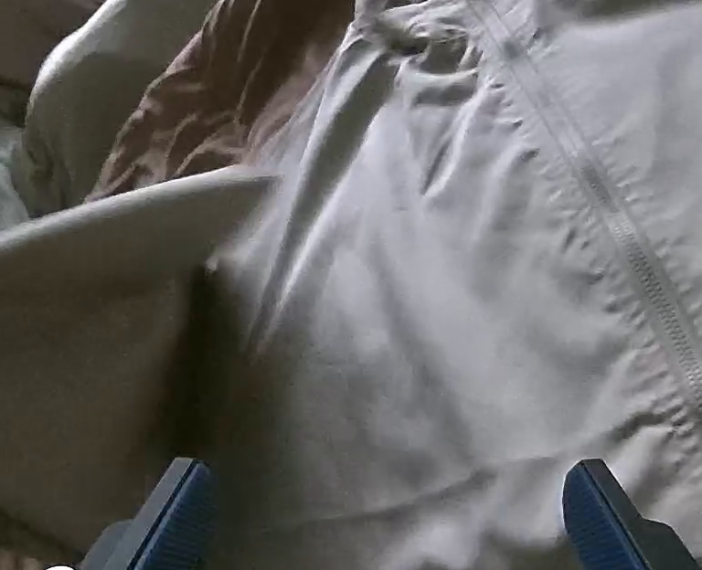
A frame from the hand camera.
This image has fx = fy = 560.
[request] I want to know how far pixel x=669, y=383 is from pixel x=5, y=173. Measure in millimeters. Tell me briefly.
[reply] A string stretched from pixel x=669, y=383 to pixel x=5, y=173 would measure 1172 millimeters.
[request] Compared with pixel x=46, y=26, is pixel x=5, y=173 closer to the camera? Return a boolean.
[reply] true
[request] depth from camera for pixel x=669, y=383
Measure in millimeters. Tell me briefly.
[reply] The z-distance from the camera to pixel x=669, y=383 is 195 millimeters.
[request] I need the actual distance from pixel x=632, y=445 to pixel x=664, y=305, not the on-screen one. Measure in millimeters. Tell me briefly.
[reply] The distance of pixel x=632, y=445 from pixel x=664, y=305 is about 58 millimeters.
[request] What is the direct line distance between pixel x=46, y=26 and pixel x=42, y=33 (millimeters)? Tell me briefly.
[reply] Pixel x=46, y=26 and pixel x=42, y=33 sit about 23 millimeters from each other.
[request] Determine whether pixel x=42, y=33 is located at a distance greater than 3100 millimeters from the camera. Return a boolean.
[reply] false
